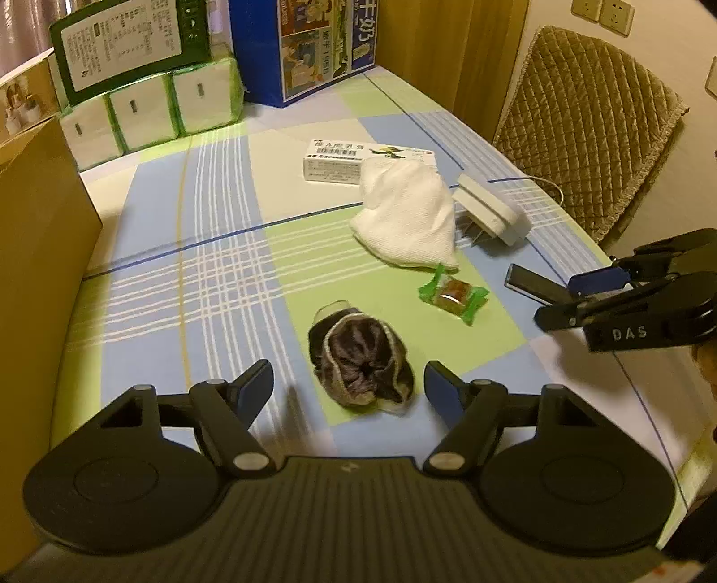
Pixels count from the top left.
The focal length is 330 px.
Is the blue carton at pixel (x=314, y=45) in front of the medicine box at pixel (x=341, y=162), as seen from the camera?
no
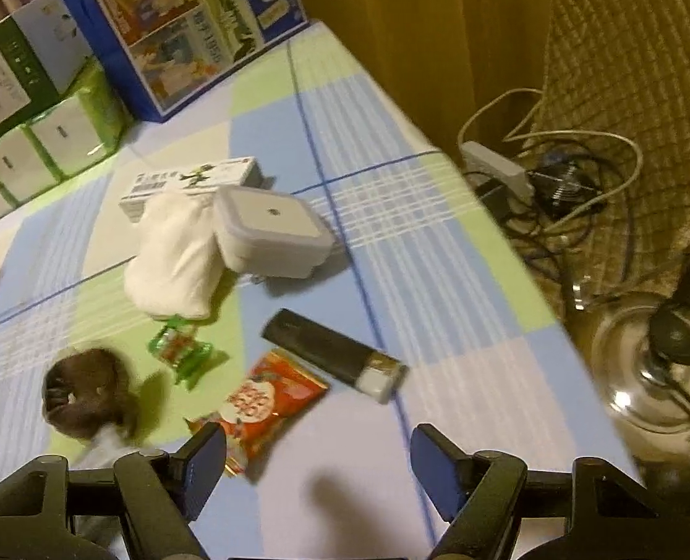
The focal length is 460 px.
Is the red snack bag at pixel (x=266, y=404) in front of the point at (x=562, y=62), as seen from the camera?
yes
